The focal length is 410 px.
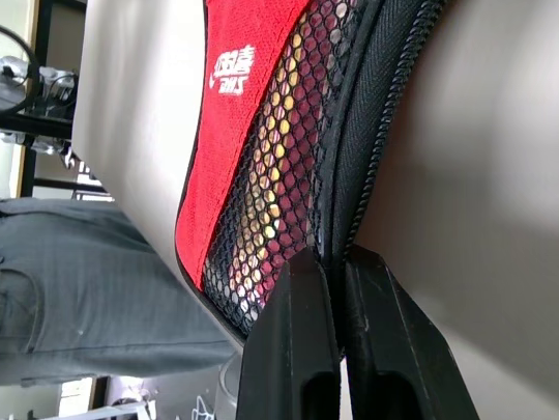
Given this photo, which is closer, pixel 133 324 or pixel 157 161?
pixel 157 161

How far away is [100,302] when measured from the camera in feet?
2.102

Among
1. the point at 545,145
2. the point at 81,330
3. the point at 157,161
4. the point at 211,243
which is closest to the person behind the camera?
the point at 545,145

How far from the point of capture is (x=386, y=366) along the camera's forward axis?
0.062 metres

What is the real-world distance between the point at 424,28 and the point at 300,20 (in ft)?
0.136

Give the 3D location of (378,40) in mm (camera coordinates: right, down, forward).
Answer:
(20, -34, 82)

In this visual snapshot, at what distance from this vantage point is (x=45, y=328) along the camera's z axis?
1.962 ft

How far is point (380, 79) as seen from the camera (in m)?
0.082

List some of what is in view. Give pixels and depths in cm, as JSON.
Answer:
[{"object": "person", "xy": [33, 284], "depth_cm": 59.8}]

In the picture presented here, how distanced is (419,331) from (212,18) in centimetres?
15.8

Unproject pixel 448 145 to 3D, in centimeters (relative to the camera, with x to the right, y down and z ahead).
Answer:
(4.1, -1.6, 9.9)

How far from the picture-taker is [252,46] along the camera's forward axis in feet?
0.452

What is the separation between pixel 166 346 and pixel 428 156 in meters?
0.671

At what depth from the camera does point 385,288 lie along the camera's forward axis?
0.074 metres

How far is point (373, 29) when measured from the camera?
0.084 m

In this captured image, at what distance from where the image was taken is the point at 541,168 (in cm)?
8.2

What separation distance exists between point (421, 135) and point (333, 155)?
0.034 m

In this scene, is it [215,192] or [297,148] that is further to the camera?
[215,192]
